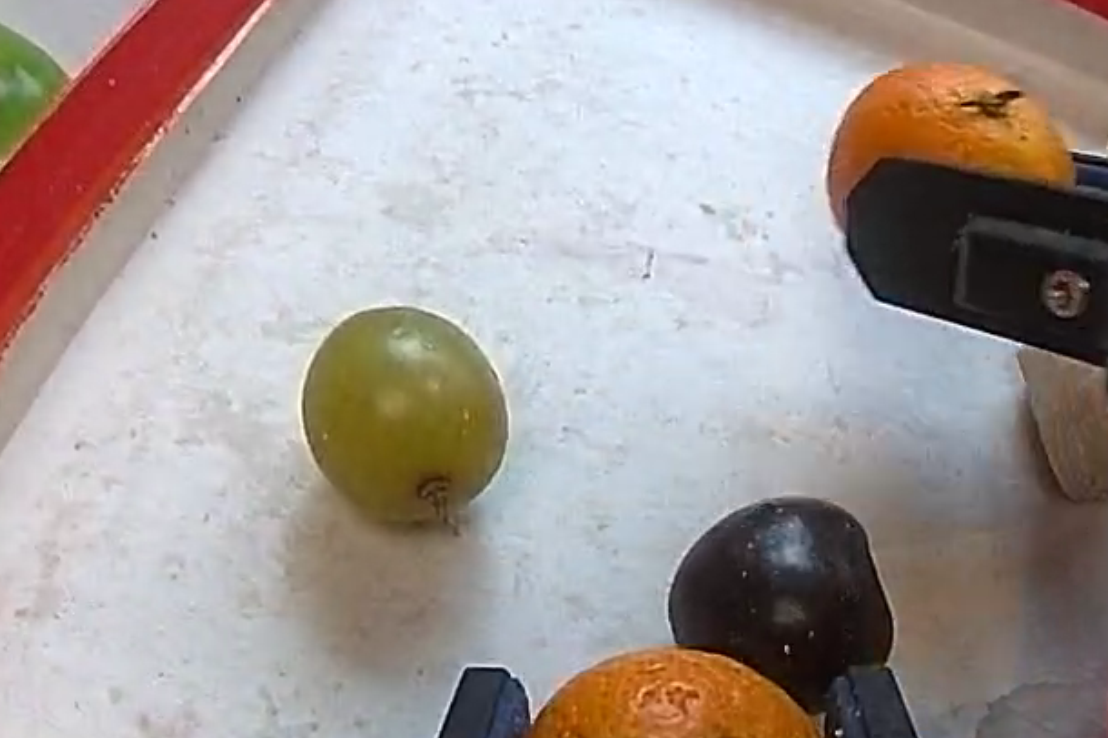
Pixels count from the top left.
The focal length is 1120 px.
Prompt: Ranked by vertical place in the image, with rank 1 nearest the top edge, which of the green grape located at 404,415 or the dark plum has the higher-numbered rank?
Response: The dark plum

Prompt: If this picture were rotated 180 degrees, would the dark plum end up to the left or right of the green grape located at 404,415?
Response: Left

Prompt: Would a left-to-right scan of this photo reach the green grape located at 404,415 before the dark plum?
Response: Yes

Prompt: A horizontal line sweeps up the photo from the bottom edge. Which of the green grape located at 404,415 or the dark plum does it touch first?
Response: The dark plum

